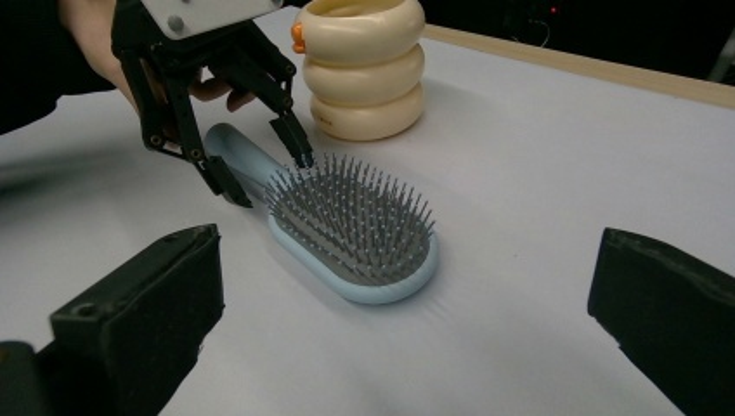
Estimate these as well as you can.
the brush handle at (238,151) camera distance: 29 centimetres
the point at (91,56) camera distance: 23 centimetres
the point at (475,30) camera distance: 142 centimetres
the point at (75,89) camera distance: 26 centimetres
